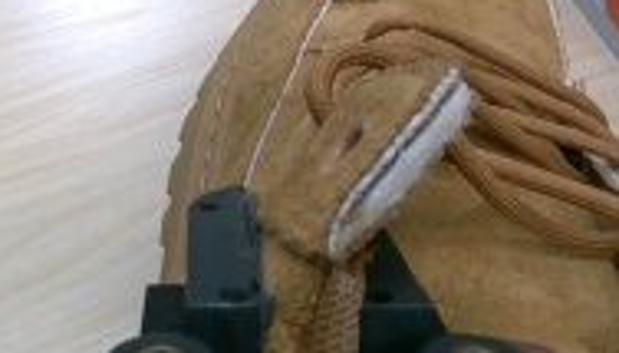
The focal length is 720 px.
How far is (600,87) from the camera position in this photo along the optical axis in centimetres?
35.7

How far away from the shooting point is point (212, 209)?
102 mm

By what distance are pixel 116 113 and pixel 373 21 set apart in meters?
0.199

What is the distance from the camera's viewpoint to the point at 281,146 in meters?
0.136

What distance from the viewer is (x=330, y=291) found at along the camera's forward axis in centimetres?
8.8

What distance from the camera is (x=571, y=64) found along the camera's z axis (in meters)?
0.364

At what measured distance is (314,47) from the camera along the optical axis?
165 millimetres

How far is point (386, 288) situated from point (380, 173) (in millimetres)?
14

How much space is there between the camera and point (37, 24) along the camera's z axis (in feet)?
1.232

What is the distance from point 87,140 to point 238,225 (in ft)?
0.850

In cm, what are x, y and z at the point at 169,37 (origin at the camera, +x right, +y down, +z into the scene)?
(-7.4, -7.2, 37.0)

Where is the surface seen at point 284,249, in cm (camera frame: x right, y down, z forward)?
(-0.3, 0.9, 9.3)

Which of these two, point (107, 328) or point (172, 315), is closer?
point (172, 315)

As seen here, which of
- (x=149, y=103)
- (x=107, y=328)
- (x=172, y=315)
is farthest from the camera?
(x=149, y=103)

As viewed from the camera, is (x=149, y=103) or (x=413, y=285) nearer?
(x=413, y=285)

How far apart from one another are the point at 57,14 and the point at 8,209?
125 mm

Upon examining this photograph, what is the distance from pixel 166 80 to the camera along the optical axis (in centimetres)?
35.4

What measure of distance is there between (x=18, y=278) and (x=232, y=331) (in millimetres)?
243

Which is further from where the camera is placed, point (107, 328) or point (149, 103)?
point (149, 103)

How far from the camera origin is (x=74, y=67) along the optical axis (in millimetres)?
359

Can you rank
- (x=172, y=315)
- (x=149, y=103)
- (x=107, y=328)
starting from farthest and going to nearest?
(x=149, y=103)
(x=107, y=328)
(x=172, y=315)

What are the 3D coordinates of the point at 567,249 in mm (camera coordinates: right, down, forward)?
(58, 17, 171)
